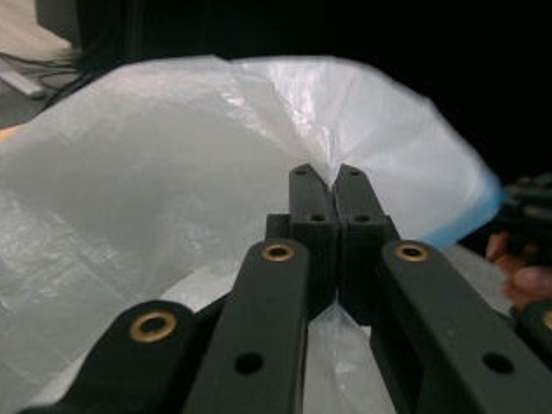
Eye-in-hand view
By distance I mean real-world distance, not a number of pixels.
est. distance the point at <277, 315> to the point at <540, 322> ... 4 centimeters
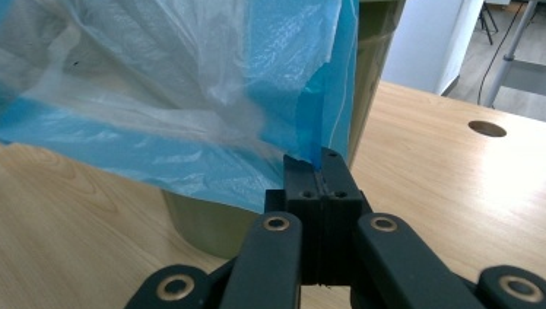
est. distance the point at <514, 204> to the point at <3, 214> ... 48 centimeters
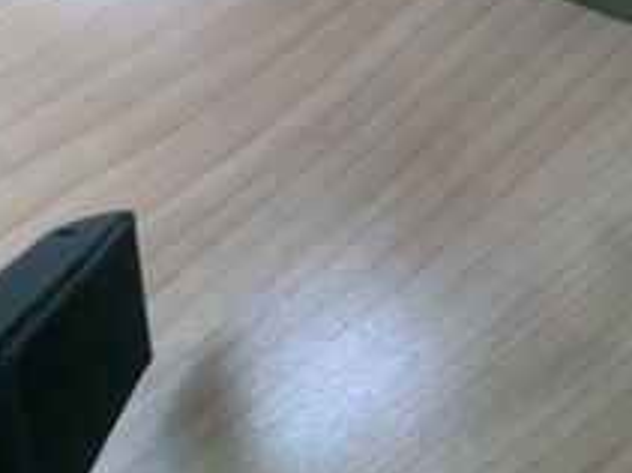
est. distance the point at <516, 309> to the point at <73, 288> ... 7 centimeters
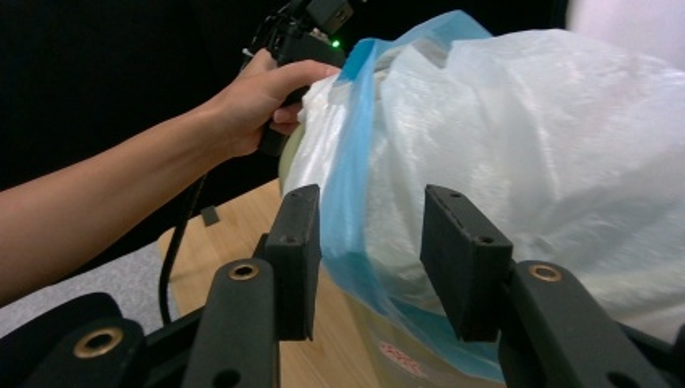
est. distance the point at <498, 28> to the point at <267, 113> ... 139 centimeters
